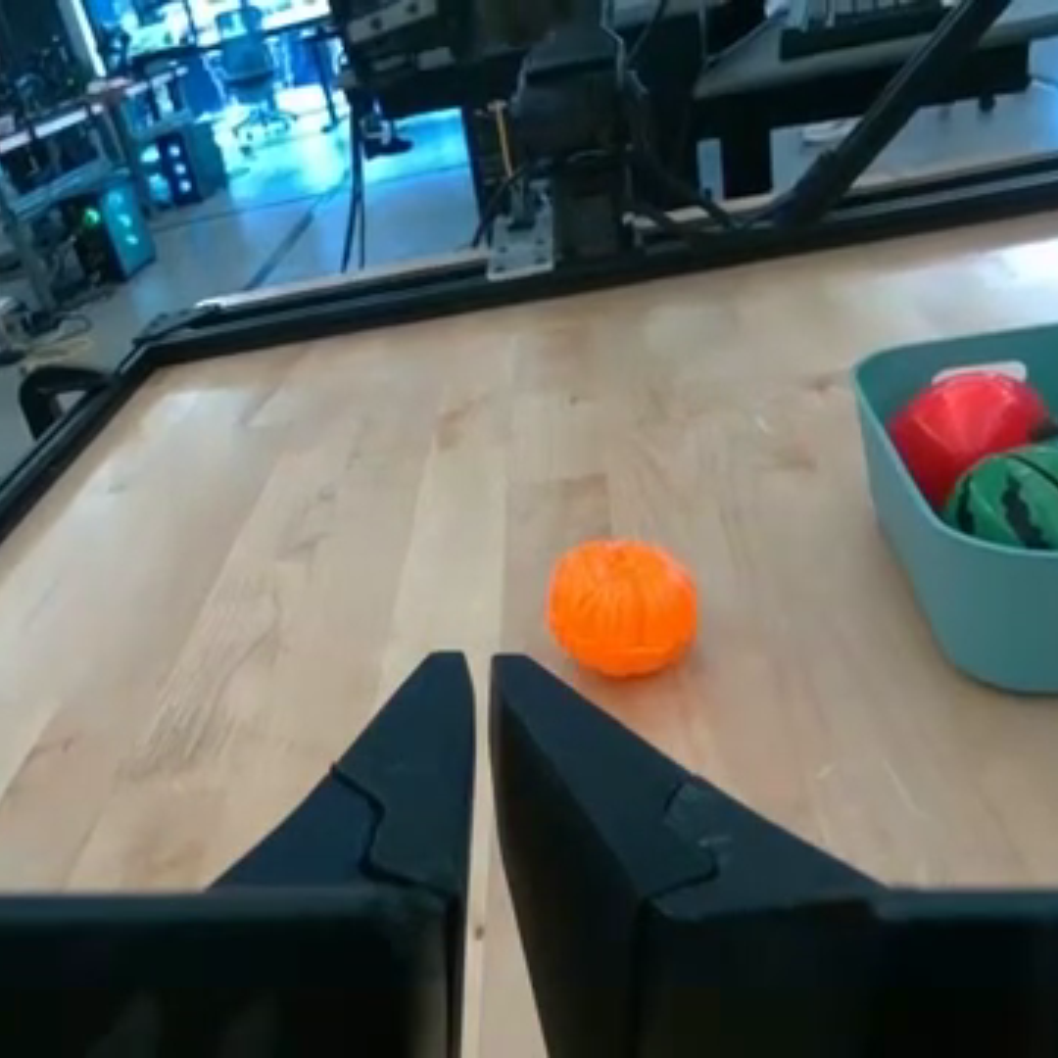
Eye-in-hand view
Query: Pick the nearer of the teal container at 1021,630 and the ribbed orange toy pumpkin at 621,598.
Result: The teal container
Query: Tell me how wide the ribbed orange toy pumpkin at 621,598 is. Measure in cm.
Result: 5.0 cm
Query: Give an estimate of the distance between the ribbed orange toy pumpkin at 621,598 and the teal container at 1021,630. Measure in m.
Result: 0.116 m
